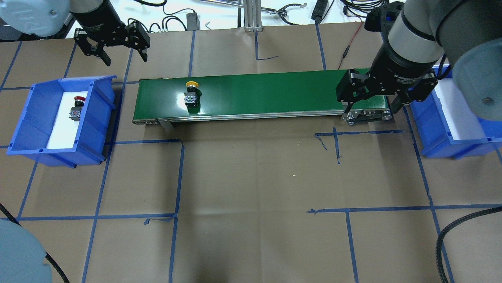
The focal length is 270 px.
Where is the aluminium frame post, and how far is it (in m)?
(252, 9), 0.978 m
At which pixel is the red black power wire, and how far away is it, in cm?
(346, 52), 100.4 cm
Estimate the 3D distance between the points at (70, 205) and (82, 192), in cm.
4.9
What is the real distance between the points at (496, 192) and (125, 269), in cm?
105.8
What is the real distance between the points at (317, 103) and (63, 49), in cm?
101.8
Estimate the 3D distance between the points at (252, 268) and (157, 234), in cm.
28.4
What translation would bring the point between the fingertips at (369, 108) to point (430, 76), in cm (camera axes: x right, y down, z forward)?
5.8, -4.1, -9.5
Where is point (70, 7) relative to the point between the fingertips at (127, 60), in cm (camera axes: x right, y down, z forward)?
-2.0, -4.1, -18.3
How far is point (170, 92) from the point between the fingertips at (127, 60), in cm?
22.8
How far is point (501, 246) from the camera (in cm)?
71.9
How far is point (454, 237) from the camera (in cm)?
73.0
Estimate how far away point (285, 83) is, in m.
0.880
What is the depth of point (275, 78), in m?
0.895
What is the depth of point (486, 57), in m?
0.225
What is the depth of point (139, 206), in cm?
80.7
